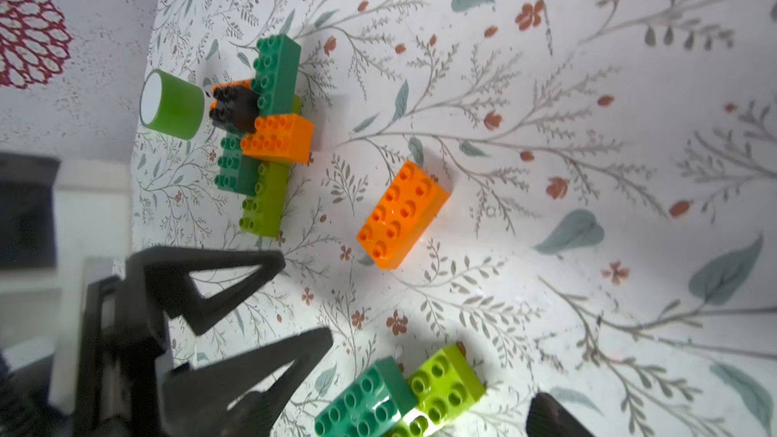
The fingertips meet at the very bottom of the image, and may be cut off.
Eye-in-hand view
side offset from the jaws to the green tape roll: 25 centimeters to the left
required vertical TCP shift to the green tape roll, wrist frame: 6 centimeters up
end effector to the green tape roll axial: 30 centimeters
